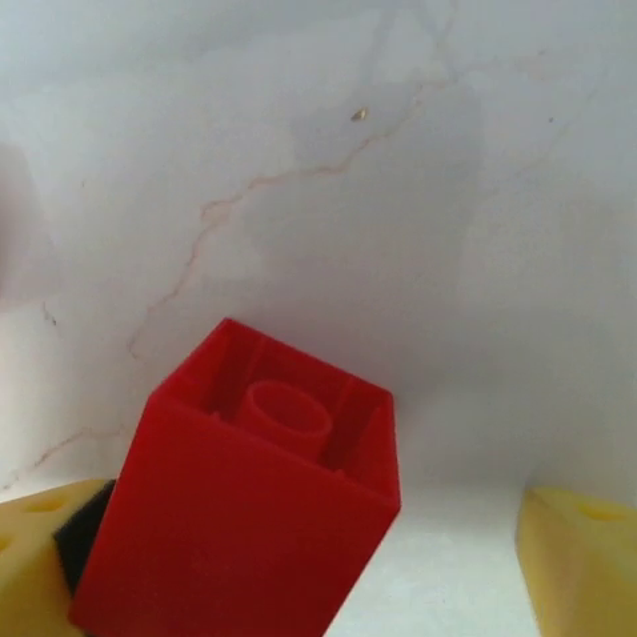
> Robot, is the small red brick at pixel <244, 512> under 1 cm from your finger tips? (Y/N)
N
